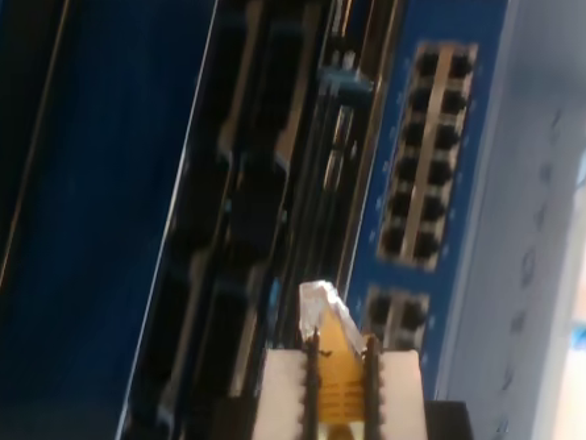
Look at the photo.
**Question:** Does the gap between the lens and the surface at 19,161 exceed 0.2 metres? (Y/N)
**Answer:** Y

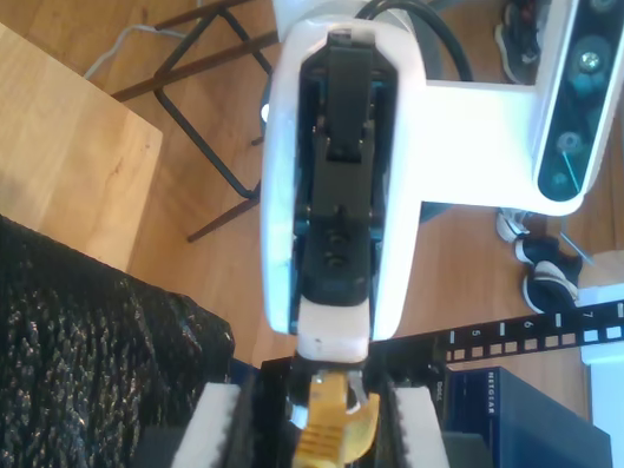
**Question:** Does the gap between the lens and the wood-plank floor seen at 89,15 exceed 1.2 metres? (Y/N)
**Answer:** Y

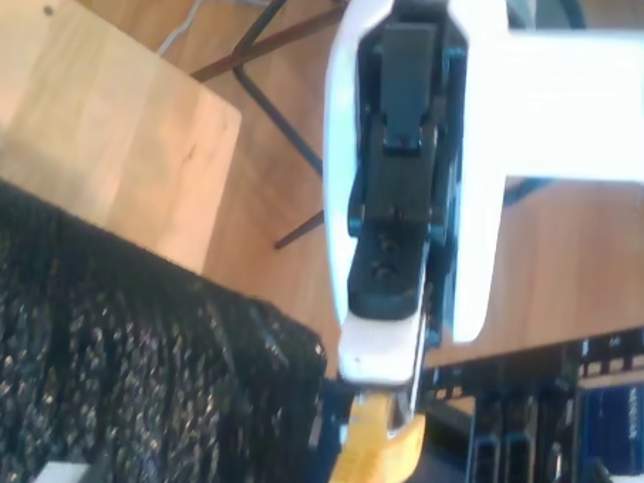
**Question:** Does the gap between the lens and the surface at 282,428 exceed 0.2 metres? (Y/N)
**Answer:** Y

